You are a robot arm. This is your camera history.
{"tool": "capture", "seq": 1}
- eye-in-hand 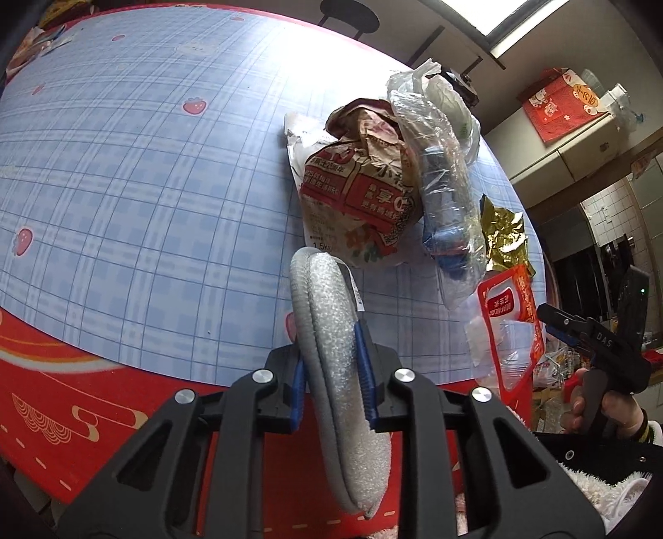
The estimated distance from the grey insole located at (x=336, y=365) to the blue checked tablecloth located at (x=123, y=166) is 217 millimetres.
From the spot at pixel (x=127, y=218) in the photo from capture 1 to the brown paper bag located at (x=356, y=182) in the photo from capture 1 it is 166 millimetres.
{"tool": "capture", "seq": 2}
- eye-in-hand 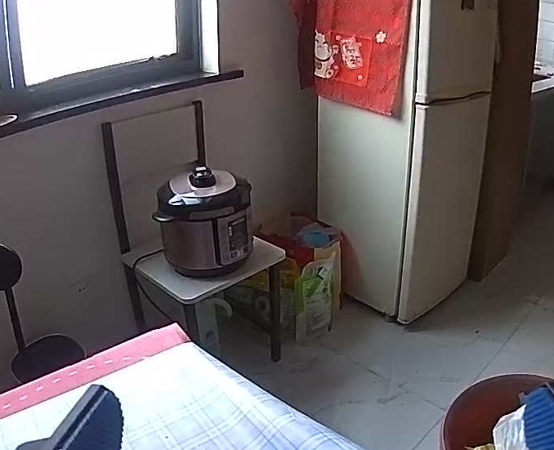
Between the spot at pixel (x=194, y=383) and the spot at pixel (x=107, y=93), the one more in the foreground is the spot at pixel (x=194, y=383).
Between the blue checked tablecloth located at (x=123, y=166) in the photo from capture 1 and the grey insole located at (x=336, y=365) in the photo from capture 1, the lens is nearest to the grey insole.
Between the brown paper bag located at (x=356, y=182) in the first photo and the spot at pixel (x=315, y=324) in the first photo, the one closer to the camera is the spot at pixel (x=315, y=324) in the first photo.
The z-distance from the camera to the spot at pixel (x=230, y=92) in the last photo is 1739 millimetres.
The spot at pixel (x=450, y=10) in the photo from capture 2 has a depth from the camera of 1425 millimetres.
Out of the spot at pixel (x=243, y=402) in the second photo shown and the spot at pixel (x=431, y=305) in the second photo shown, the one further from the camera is the spot at pixel (x=431, y=305) in the second photo shown.
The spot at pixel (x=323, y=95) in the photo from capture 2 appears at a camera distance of 1788 millimetres.
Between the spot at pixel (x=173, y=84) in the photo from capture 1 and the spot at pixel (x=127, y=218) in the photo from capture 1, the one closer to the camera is the spot at pixel (x=127, y=218) in the photo from capture 1.
